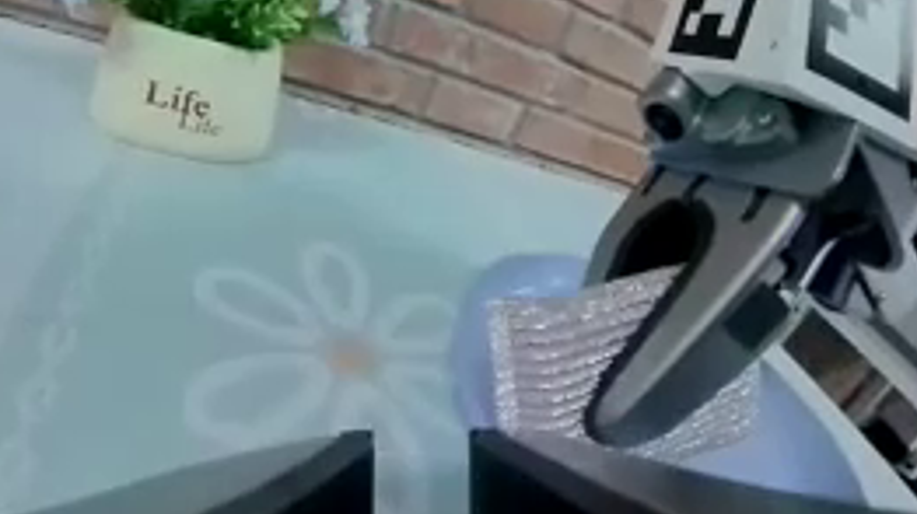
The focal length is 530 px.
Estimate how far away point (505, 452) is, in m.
0.094
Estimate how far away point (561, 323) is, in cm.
17.0
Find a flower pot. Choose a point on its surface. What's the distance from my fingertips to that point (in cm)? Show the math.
Where the fingertips would meet: pixel (445, 426), depth ≈ 11.0 cm
Flower pot: pixel (180, 96), depth ≈ 30.1 cm
Ahead = object depth − fingertip depth = 30.1 − 11.0 = 19.1 cm
Right of the fingertips ≈ -14.5 cm
Down from the fingertips ≈ -10.6 cm
Distance = √(ahead² + right² + down²) = √(19.1² + (-14.5)² + (-10.6)²) = 26.2 cm
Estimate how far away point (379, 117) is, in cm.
54.5
